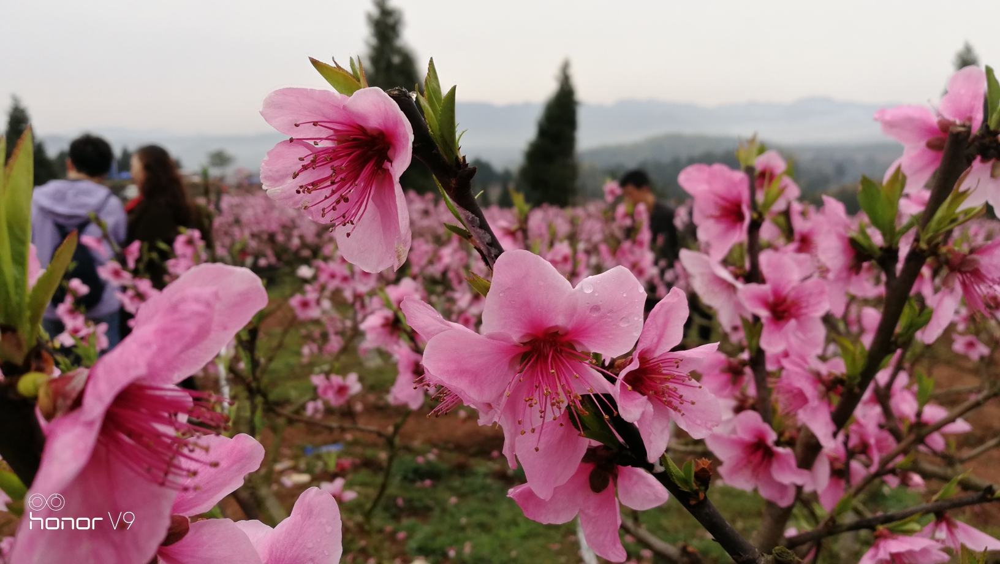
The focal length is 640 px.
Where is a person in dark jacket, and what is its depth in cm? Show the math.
Position in the image: (158, 207)
Opposite edges: (155, 145), (161, 288)
Span in pixels = sqrt((161 - 155)^2 + (288 - 145)^2) = 143 px
Real span ≈ 88.0 cm
Depth = focal length * real span / span in pixels = 640 * 88.0 / 143 = 393.8 cm
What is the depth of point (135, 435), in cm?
81.0
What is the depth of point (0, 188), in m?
0.806
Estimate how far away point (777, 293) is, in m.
1.693
